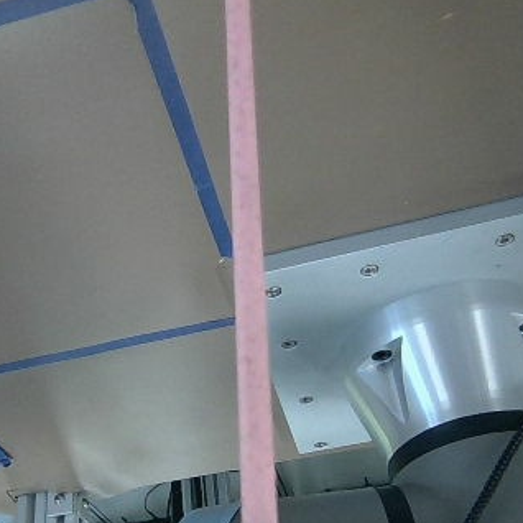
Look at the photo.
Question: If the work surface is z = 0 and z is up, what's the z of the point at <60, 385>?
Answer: 0 mm

